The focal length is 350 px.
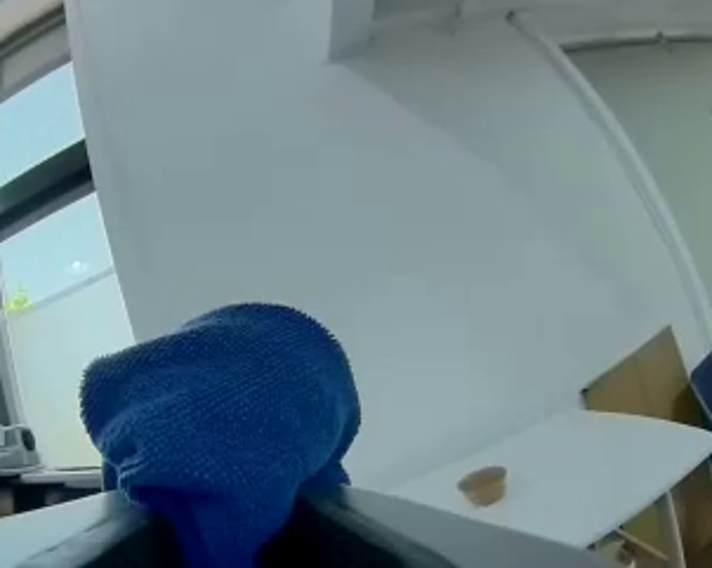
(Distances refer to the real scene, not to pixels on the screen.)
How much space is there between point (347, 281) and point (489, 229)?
586 mm

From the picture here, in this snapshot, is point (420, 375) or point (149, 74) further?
point (149, 74)

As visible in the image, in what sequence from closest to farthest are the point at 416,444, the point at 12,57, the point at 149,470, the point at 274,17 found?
the point at 149,470, the point at 416,444, the point at 274,17, the point at 12,57

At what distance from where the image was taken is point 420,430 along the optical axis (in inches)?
45.53

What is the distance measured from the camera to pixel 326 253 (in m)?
1.258

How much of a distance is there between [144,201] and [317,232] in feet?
2.245

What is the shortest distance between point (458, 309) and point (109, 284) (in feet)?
4.899

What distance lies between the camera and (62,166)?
4.569ft

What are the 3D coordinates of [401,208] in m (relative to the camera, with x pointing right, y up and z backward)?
(0.173, 0.276, -1.351)

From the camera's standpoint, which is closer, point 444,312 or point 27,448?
point 27,448

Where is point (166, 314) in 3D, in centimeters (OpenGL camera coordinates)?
(-64.9, -10.3, -110.5)

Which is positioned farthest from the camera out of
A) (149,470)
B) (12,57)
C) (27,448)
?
(12,57)

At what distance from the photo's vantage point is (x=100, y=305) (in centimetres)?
135.4

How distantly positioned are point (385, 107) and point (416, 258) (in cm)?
66.8

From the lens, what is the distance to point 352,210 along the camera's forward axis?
1.316 metres

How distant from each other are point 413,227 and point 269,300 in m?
0.583

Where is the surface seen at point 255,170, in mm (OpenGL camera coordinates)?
(-365, 440, -1302)

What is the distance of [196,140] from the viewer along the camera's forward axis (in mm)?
1305

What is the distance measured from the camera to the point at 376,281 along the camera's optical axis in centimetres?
125.9

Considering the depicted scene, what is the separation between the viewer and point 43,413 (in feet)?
3.859

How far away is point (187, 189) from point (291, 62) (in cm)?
77.4

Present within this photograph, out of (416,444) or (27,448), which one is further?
(416,444)

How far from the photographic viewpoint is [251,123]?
1359 millimetres
